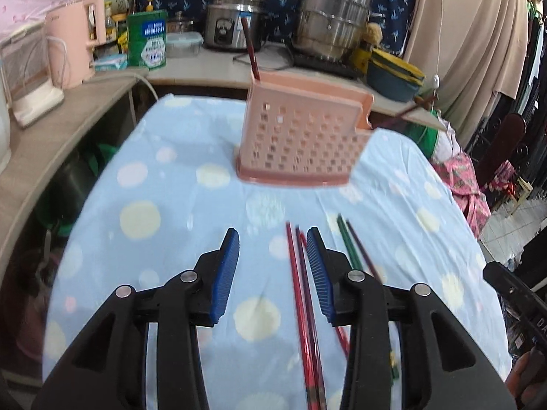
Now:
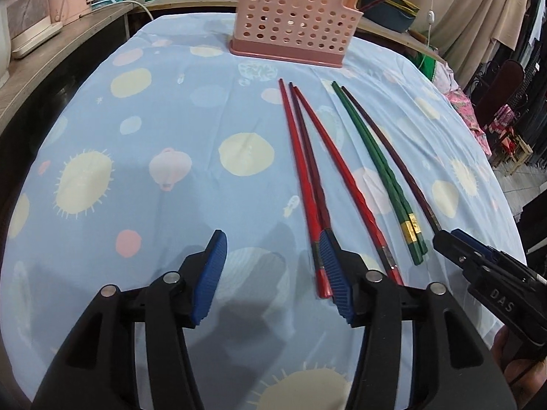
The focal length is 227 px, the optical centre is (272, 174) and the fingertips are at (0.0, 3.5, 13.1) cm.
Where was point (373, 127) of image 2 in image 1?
[370, 267]
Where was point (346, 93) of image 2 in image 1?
[350, 230]
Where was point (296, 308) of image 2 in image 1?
out of view
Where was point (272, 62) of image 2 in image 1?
[280, 194]
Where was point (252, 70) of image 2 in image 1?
[260, 211]
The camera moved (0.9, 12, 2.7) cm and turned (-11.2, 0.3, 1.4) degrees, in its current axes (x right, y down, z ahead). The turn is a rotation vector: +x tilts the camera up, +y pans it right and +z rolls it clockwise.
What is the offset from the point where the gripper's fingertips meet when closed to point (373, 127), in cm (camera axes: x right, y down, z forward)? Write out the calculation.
Match in image 1: (370, 267)
Lens distortion: too large to triangulate
Depth ≈ 23.9 cm
Right of the camera ≈ 11.6 cm
Down from the camera ≈ -5.3 cm
Offset = (right, down, depth) - fingertips = (11.6, -5.3, 23.9) - (0.0, 3.5, 13.1) = (11.6, -8.8, 10.8) cm
Would closing now pinch that exact spot? no
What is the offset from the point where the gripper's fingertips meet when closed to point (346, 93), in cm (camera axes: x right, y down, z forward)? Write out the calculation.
Match in image 1: (350, 230)
Lens distortion: too large to triangulate
Depth ≈ 27.1 cm
Right of the camera ≈ 9.7 cm
Down from the camera ≈ -10.5 cm
Offset = (right, down, depth) - fingertips = (9.7, -10.5, 27.1) - (0.0, 3.5, 13.1) = (9.7, -14.0, 14.0) cm
Would closing now pinch that exact spot? no
